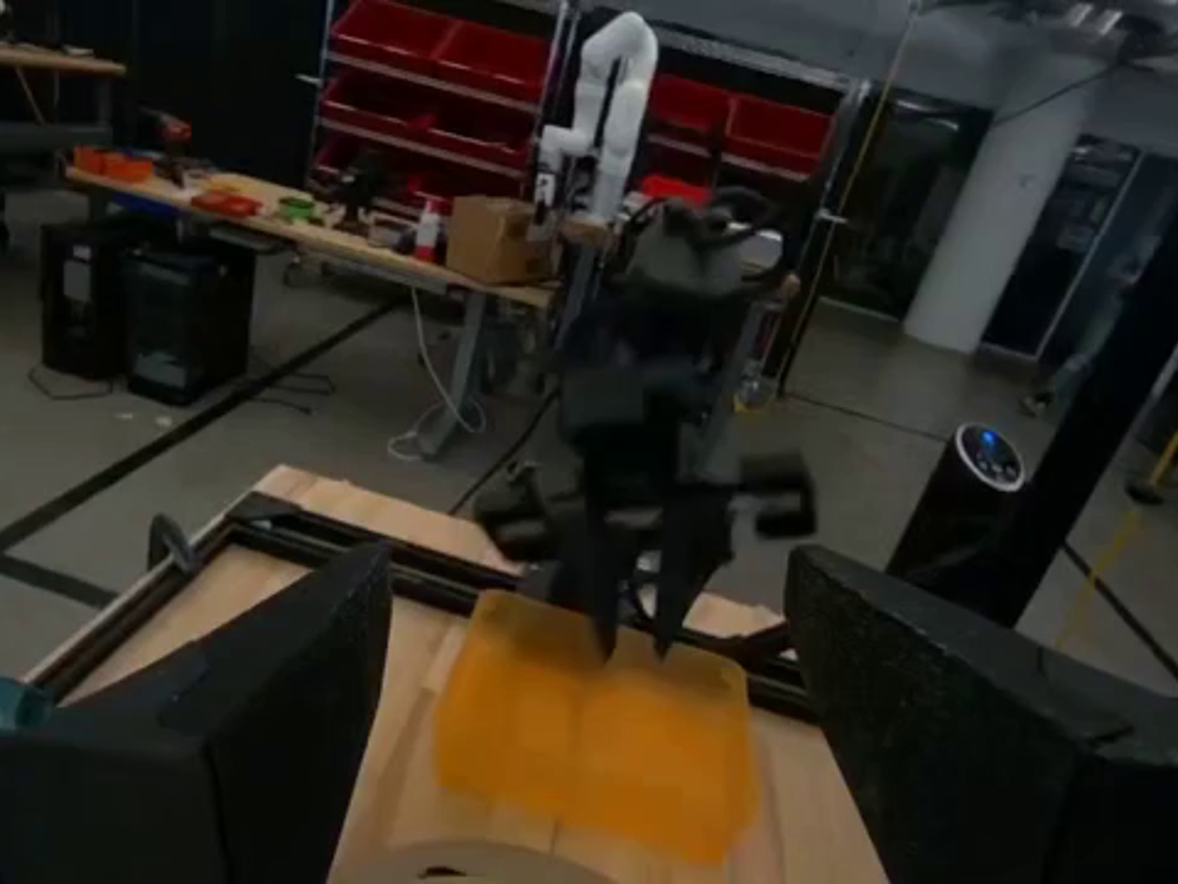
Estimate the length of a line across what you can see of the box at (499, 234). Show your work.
Physical size ≈ 28.9 cm
Edges: (499, 200), (499, 283)
Size in the image = 283 - 200 = 83 px
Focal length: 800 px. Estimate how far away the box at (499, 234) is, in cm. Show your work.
Depth = focal length * physical size / size in the image = 800 * 28.9 / 83 = 278.6 cm
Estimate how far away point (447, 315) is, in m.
4.682
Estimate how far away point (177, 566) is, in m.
0.757
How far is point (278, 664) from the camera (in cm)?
7.0
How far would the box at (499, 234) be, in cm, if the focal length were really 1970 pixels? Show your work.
Depth = focal length * physical size / size in the image = 1970 * 28.9 / 83 = 685.9 cm
